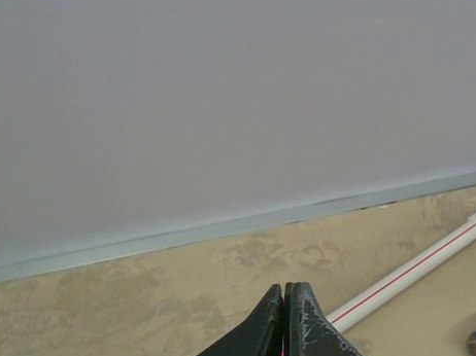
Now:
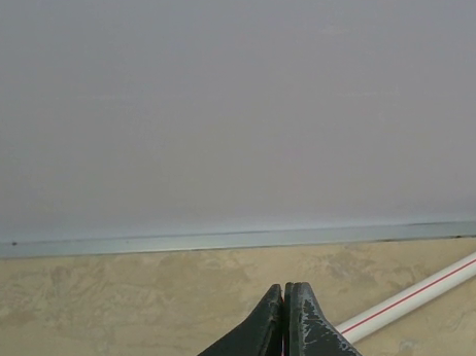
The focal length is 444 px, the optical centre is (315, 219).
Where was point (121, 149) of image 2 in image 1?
out of view
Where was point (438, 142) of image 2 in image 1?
[322, 118]
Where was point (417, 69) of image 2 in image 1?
[283, 48]
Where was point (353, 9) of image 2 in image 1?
out of view
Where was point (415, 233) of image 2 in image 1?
[320, 211]
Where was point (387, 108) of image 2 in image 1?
[263, 90]
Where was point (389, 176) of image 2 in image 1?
[283, 158]
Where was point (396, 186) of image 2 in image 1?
[291, 168]
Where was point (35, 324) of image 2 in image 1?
out of view
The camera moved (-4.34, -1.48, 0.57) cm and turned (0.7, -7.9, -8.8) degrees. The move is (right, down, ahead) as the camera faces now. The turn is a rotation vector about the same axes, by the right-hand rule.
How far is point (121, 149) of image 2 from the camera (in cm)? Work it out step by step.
Match in image 1: out of view, so can't triangulate
Estimated depth ~ 45.2 cm
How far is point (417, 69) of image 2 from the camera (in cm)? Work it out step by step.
Match in image 1: (283, 48)
Lens distortion: small
With the camera's turn undone = (283, 48) rotated by (-0.7, 7.9, 8.8) degrees = (370, 55)
Disparity in x = 370 - 417 = -47 px
Pixels from centre = 370 - 315 = 55 px
Depth = (focal length * move right - pixels from centre * move ahead) / disparity = (444 * (-4.34) - 55 * 0.57) / (-47) = (-1926.96 - 31.35) / (-47) = -1958.31 / (-47) = 41.7 cm
